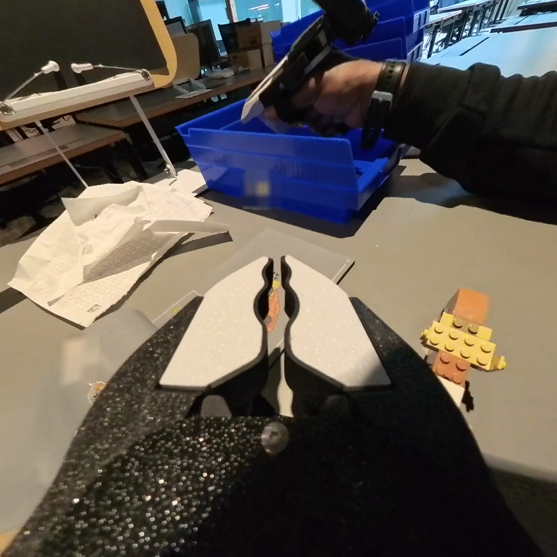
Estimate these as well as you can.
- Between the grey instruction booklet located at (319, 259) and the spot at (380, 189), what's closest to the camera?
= grey instruction booklet located at (319, 259)
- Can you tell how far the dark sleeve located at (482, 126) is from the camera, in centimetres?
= 23.8
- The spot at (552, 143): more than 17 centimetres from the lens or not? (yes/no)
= Yes
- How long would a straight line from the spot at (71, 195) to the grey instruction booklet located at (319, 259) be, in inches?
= 125.1
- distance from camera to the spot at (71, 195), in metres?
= 2.414
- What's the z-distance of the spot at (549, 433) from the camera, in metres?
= 0.138
